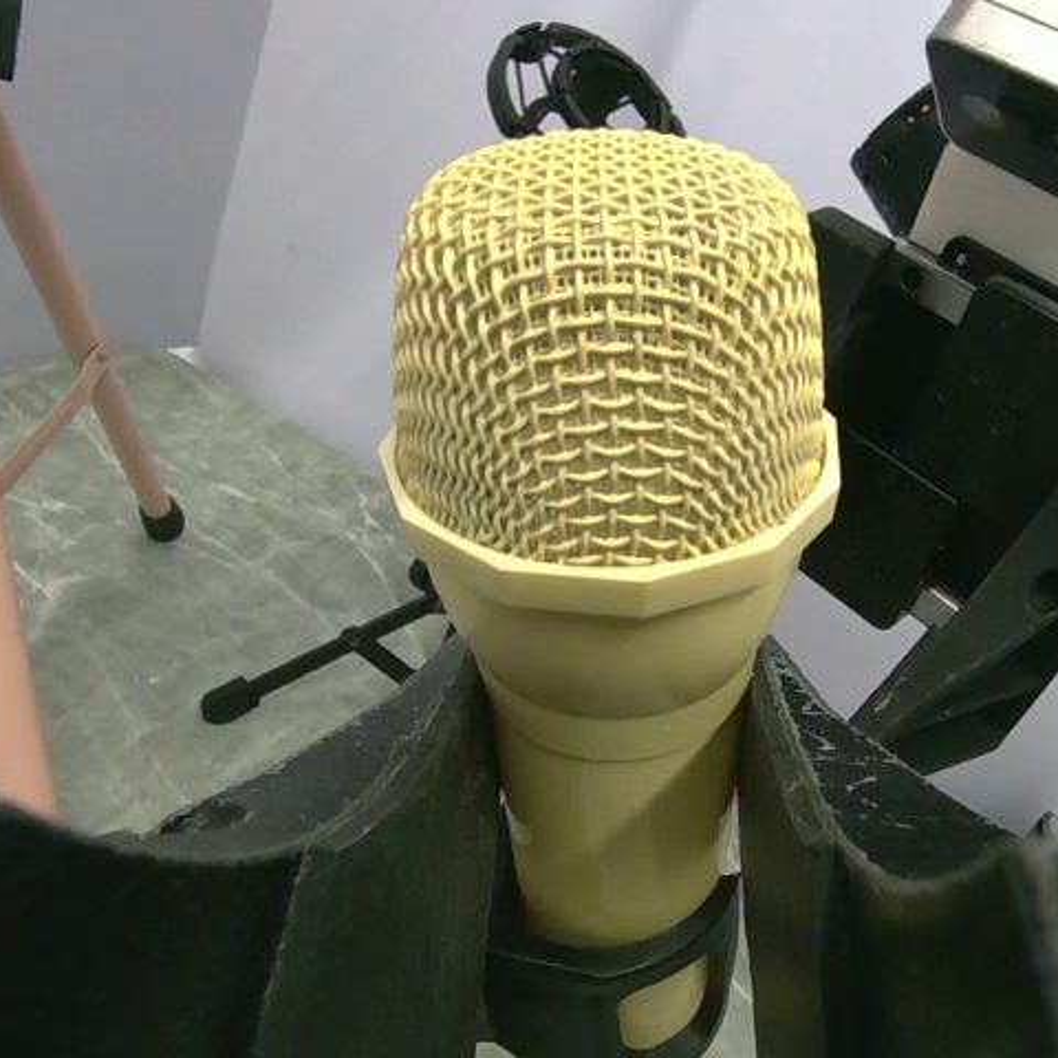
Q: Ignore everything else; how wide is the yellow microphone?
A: About 4 cm
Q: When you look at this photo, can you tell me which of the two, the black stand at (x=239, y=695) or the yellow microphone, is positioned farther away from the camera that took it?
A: The black stand
